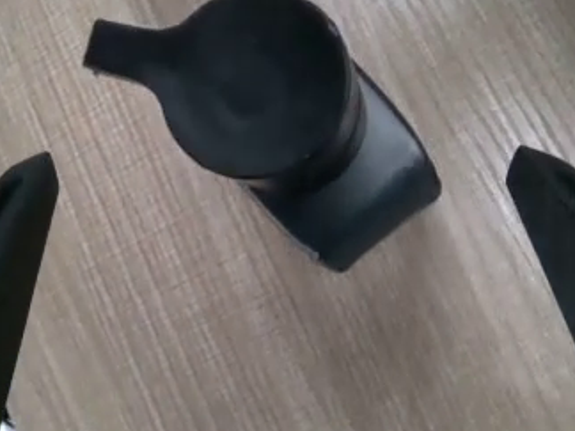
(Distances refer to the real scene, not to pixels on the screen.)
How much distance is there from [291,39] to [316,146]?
0.059ft

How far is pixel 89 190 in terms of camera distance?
236 mm

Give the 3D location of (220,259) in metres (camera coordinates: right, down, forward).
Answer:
(-0.027, 0.017, 0.227)

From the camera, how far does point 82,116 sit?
0.775 feet

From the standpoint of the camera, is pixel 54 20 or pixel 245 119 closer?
pixel 245 119

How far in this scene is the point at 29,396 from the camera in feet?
0.772

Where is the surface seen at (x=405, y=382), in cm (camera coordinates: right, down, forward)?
(4.2, 6.0, 21.5)

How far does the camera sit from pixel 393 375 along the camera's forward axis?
216 millimetres

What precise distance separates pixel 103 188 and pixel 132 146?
21mm

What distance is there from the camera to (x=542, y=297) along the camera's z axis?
8.32 inches

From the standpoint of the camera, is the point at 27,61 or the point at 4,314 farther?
the point at 27,61

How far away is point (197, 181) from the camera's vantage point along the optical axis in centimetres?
23.0

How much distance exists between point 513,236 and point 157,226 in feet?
0.439

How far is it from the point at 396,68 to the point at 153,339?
140 mm

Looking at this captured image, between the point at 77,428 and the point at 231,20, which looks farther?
the point at 77,428

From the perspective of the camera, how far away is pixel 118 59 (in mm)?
99

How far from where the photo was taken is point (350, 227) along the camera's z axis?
0.409 ft
